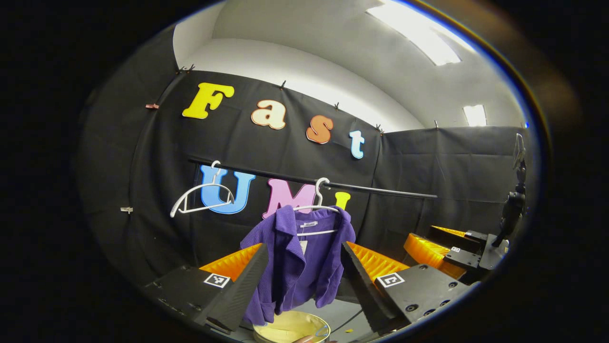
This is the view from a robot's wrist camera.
purple garment (x, y)	column 300, row 262
greater camera distance (the surface at column 251, row 264, the surface at column 358, row 204)	the surface at column 358, row 204
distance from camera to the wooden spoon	wooden spoon not found
lens-to-surface at column 390, row 220 distance	93.5 centimeters
